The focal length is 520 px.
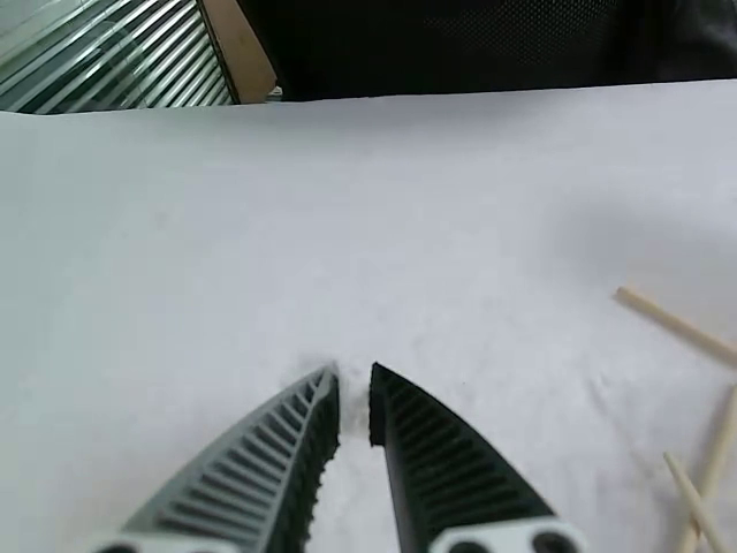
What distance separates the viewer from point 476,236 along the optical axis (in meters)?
0.30

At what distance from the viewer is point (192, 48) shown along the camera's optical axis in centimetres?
97.6

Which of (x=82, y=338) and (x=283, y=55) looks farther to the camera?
(x=283, y=55)

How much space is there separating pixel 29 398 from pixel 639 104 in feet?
1.43

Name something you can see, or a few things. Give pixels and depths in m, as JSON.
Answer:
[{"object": "desk", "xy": [344, 206], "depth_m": 0.342}]

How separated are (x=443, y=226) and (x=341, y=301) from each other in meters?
0.08

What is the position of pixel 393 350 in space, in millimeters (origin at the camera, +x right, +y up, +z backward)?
(11, -35, -251)

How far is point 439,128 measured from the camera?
40.1 cm

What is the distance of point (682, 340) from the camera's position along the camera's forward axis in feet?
0.77

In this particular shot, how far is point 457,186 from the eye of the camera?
342 millimetres

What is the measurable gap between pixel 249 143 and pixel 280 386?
0.809ft

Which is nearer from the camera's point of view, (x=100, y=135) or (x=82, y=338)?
(x=82, y=338)

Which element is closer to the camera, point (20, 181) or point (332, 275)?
point (332, 275)

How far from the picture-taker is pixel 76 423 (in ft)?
0.80

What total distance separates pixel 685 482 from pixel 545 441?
50 mm

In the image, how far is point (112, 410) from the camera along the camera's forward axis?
0.812 ft

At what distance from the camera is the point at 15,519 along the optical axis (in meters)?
0.21

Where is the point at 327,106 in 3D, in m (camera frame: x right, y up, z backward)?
(-0.037, 0.149, -0.455)
